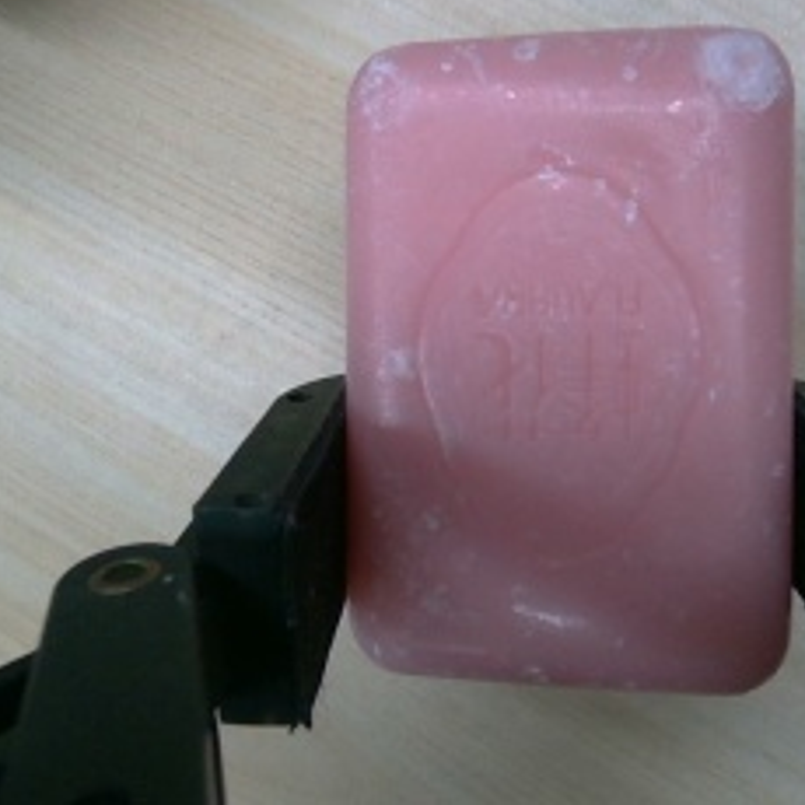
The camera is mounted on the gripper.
### At what distance from the camera does the pink rectangular soap bar at <572, 159> appear?
[A] 144 millimetres
[B] 268 millimetres
[C] 78 millimetres
[C]

### Roughly how long would you say the pink rectangular soap bar at <572, 159> is?
[A] 31 millimetres
[B] 69 millimetres
[C] 102 millimetres
[D] 46 millimetres
[B]

### For the pink rectangular soap bar at <572, 159>, is its width over 90 millimetres?
[A] Yes
[B] No
[B]

